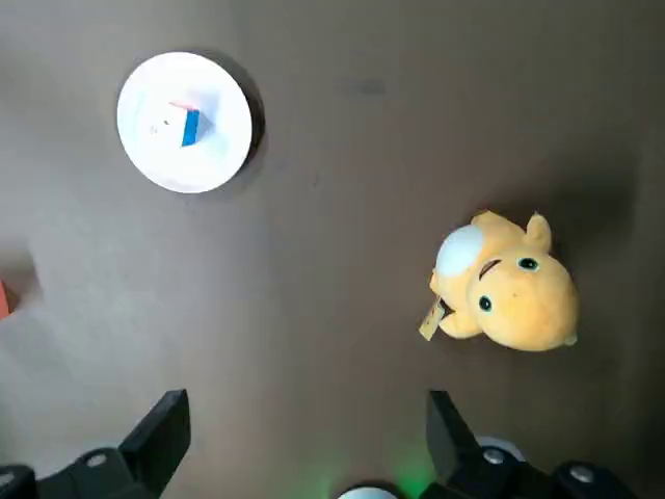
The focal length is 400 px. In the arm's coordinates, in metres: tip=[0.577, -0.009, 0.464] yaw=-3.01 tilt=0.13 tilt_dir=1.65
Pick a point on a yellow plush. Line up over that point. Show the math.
Yellow plush: at (506, 291)
Spot straight below the gripper: (331, 214)
Offset right in the picture ≈ 0.184 m
Offset up in the picture ≈ -0.052 m
Picture right, in the arm's axes = (cos(yaw), sin(yaw)) = (cos(-3.01), sin(-3.01)) = (-0.991, -0.131)
Picture up, in the arm's axes = (-sin(yaw), cos(yaw)) = (0.131, -0.991)
Move = offset right * picture right + offset up * picture up = 0.184 * (-0.991, -0.131) + (-0.052) * (0.131, -0.991) = (-0.189, 0.027) m
Target = tip + move = (0.577, -0.009) + (-0.189, 0.027) = (0.388, 0.018) m
Distance to move = sqrt((-0.189)^2 + 0.027^2) = 0.191 m
Lined up to begin with (within 0.02 m)? 0.191 >= 0.02, so no
